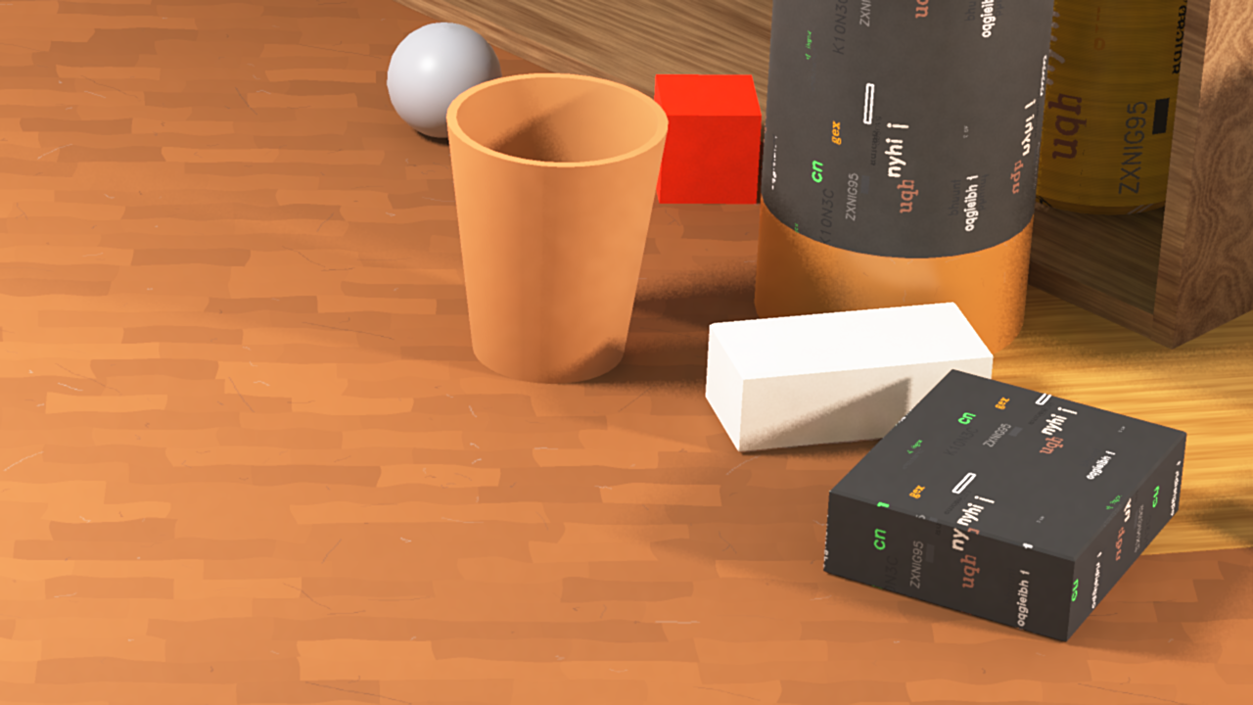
Has the box located at (1005,503) got more than 0.9 m of space between it and the camera? Yes or no?
=> yes
Is the separation between the block located at (834,372) and the camera under 2 m? Yes or no?
=> yes
From the camera's point of view, which is nearer: the surface at (1108,46) or the surface at (599,692)? Tell me briefly.
=> Looks like the surface at (599,692).
Are the camera and the surface at (424,333) less than 0.6 m apart? Yes or no?
=> no
what depth is the ball located at (438,73) at
Answer in a sentence.
=> That's 1.59 m.
